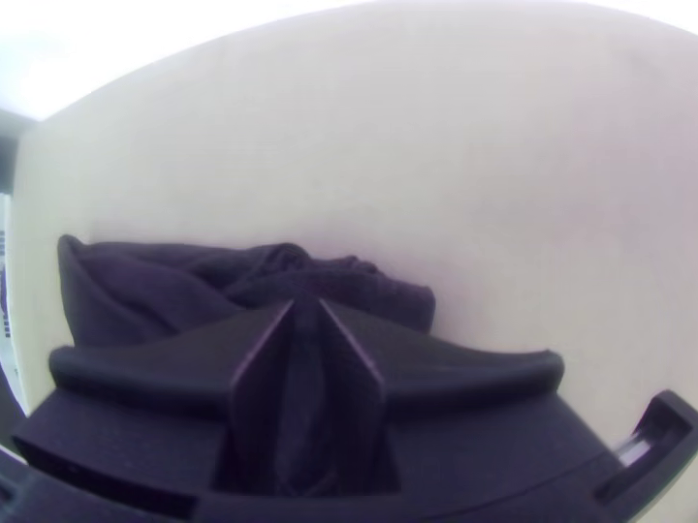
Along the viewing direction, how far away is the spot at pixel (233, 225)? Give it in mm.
207

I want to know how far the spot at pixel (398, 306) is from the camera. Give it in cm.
14.2

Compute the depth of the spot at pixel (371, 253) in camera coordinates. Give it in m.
0.179

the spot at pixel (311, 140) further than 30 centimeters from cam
No

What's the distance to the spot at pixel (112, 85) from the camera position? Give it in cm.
25.3

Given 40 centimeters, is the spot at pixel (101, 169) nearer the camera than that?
Yes

